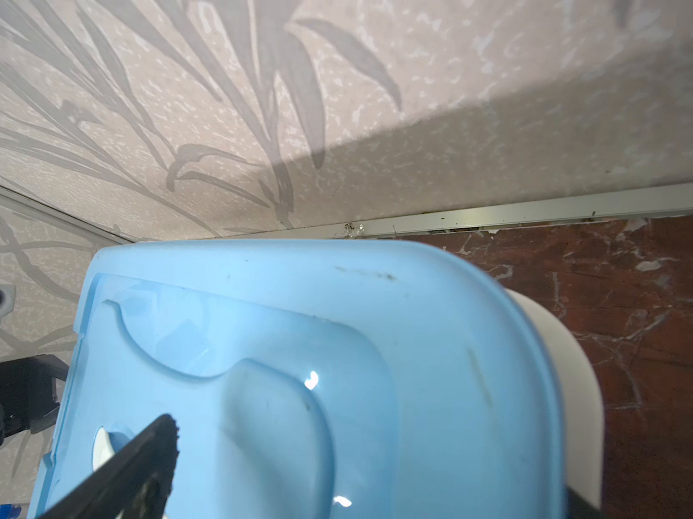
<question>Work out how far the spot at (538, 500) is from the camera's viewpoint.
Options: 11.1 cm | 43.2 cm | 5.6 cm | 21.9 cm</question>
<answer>5.6 cm</answer>
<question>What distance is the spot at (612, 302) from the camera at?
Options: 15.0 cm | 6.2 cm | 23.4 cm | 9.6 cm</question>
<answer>23.4 cm</answer>
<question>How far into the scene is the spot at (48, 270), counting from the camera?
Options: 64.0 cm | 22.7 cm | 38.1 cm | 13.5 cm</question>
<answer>64.0 cm</answer>
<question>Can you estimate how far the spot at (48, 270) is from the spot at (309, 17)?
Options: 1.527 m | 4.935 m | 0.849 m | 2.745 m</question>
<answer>0.849 m</answer>
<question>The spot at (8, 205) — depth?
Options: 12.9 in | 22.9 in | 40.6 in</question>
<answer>22.9 in</answer>
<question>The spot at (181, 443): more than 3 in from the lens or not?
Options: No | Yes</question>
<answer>Yes</answer>
